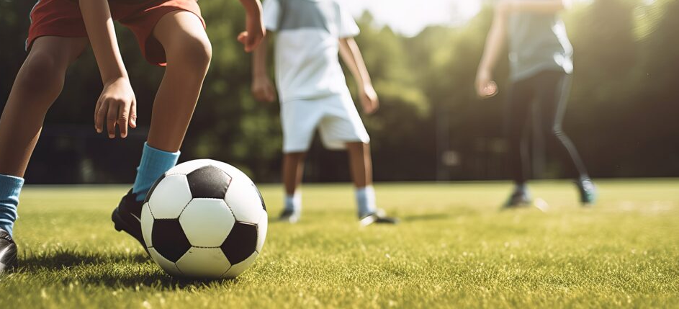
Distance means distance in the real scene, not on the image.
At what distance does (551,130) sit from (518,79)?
0.74m

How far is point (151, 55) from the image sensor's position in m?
2.59

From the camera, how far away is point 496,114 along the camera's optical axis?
112 feet

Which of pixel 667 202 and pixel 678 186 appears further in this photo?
pixel 678 186

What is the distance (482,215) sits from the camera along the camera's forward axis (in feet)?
17.9

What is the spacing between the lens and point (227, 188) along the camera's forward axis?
2.13 meters

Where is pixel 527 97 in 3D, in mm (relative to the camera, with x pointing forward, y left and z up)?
(6164, -2154, 652)

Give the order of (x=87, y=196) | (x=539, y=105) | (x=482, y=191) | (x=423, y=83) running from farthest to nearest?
(x=423, y=83) → (x=482, y=191) → (x=87, y=196) → (x=539, y=105)

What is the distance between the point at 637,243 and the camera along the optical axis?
131 inches

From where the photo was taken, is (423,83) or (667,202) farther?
(423,83)

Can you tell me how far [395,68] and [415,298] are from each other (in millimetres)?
35325

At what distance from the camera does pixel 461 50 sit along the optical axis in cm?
3639

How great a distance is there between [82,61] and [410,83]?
71.8 feet

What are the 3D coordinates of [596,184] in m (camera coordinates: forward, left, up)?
(21.34, -10.21, -1.17)

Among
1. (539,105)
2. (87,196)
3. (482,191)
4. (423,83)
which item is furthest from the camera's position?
(423,83)

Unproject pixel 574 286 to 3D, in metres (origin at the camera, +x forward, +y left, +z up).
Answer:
(2.04, -0.89, -0.50)

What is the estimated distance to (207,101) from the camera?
1024 inches

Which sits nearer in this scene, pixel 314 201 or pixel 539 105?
pixel 539 105

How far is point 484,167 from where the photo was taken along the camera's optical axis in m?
31.1

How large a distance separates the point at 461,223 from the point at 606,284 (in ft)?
8.39

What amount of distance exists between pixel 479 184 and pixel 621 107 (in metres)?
10.6

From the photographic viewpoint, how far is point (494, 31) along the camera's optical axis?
613 cm

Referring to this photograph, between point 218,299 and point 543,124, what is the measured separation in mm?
5039
